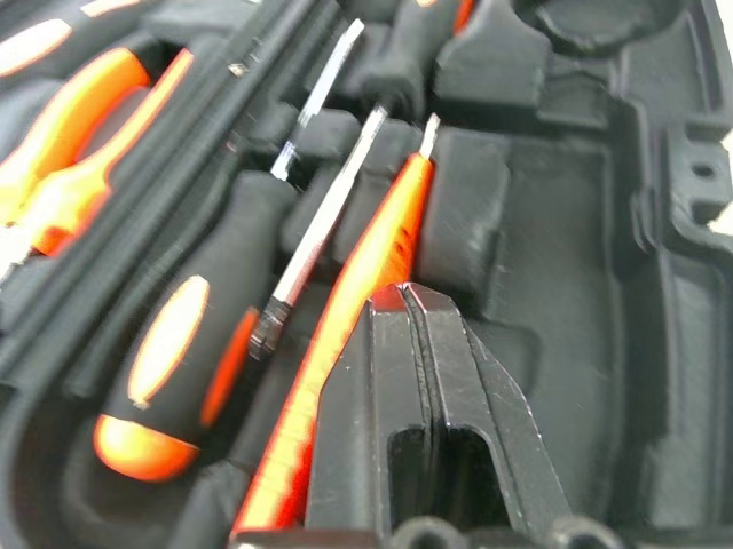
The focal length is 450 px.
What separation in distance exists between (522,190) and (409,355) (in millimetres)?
89

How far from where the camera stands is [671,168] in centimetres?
10.9

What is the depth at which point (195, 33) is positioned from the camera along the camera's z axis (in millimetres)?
174

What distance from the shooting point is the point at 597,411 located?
0.333 ft

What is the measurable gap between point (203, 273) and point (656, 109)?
0.431 ft

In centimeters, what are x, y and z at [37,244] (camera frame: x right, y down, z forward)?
(-9.0, -0.9, 12.2)

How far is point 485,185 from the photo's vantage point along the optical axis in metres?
0.118

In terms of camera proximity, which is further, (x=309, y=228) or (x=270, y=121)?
(x=270, y=121)

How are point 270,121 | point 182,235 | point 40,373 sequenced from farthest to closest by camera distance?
point 270,121
point 182,235
point 40,373

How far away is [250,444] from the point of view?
0.096m

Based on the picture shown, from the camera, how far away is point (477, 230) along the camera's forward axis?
0.111 meters

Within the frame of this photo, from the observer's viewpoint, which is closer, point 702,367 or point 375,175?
point 702,367

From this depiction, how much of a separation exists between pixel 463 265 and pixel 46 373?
96 millimetres

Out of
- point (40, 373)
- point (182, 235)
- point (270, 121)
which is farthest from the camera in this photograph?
point (270, 121)

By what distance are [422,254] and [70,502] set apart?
0.093 meters

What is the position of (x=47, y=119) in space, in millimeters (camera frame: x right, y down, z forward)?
(-104, -51, 145)

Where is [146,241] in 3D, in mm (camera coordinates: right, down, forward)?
(-56, -9, 114)

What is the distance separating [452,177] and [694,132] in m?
0.063

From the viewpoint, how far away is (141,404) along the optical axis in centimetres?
9.3

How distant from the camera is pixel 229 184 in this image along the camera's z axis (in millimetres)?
130

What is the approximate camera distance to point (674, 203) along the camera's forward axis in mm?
104

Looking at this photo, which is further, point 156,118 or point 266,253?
point 156,118

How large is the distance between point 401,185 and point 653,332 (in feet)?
0.221
